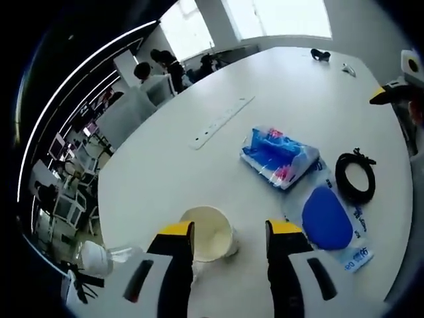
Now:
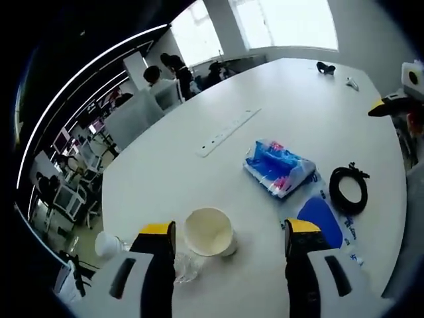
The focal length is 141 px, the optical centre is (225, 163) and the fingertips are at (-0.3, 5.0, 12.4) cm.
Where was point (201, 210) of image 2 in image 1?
[196, 209]
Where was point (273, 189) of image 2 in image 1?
[275, 180]
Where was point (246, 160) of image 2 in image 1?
[243, 150]
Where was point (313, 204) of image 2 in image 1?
[319, 194]
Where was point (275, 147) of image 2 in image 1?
[273, 134]
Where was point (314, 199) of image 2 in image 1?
[320, 189]
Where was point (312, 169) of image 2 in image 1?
[316, 157]
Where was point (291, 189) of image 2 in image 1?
[295, 179]
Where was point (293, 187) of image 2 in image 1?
[297, 176]
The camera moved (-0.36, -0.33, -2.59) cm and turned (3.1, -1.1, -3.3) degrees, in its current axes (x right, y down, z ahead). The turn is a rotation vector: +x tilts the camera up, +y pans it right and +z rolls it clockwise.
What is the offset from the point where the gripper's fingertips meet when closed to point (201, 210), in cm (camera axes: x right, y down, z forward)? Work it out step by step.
In image 1: (196, 209)
Lens distortion: small
Without the rotation = (196, 209) rotated by (-3.1, 1.1, 3.3) degrees = (195, 216)
Parallax in x = 195 - 201 = -6 px, too small to triangulate
Depth by eye ≈ 18.9 cm
Right of the camera ≈ -3.4 cm
Down from the camera ≈ 6.6 cm
Offset = (right, down, depth) - fingertips = (-3.4, 6.6, 18.9) - (-0.3, 5.0, 12.4) = (-3.1, 1.6, 6.5) cm
Is that point where the fingertips would close? no
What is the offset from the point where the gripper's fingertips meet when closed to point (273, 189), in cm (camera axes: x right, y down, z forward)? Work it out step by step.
In image 1: (275, 180)
Lens distortion: small
Without the rotation = (275, 180) rotated by (-3.1, 1.1, 3.3) degrees = (277, 191)
Parallax in x = 277 - 273 = 4 px, too small to triangulate
Depth by eye ≈ 23.8 cm
Right of the camera ≈ 8.7 cm
Down from the camera ≈ 4.7 cm
Offset = (right, down, depth) - fingertips = (8.7, 4.7, 23.8) - (-0.3, 5.0, 12.4) = (9.0, -0.3, 11.4) cm
Is that point where the fingertips would close? no
